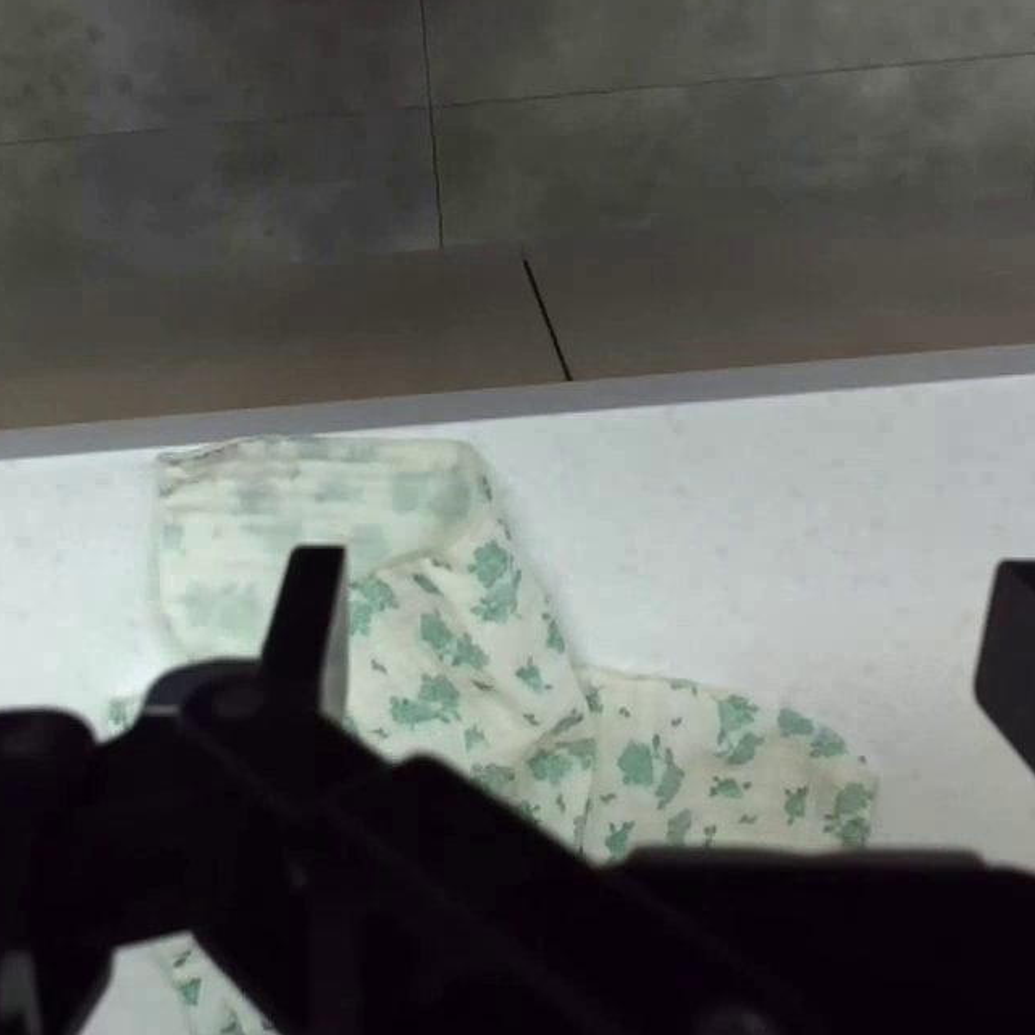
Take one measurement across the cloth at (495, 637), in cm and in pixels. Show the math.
Actual size ≈ 26.0 cm
Opposite edges: (159, 475), (870, 817)
Size in the image = √((870 − 159)² + (817 − 475)²) = 789 px
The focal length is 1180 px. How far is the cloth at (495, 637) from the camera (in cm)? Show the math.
Distance from the camera = focal length × actual size ÷ size in the image = 1180 × 26.0 ÷ 789 = 38.9 cm
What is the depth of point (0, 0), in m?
1.160
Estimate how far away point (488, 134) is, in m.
1.182
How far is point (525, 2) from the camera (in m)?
1.148
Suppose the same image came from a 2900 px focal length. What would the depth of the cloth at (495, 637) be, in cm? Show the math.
Distance from the camera = focal length × actual size ÷ size in the image = 2900 × 26.0 ÷ 789 = 95.6 cm
